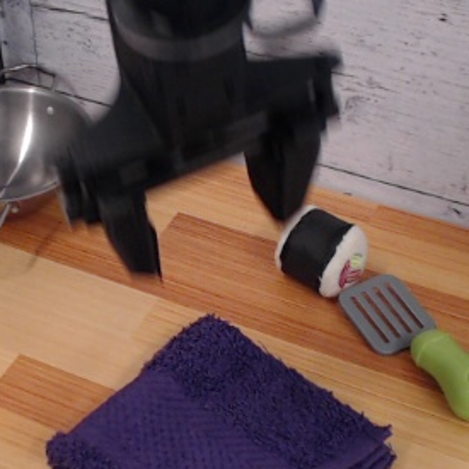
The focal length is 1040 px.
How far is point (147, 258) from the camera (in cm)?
37.1
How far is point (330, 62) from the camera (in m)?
0.348
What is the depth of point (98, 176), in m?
0.346
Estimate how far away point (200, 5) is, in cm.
28.8
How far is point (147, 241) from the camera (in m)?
0.362
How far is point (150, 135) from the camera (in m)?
0.339
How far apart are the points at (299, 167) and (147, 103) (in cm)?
6.1
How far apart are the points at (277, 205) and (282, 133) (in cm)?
4.1
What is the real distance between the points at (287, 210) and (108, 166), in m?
0.081
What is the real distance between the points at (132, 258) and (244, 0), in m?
0.102
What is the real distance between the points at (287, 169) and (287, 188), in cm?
1.0
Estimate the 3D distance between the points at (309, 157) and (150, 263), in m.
0.067
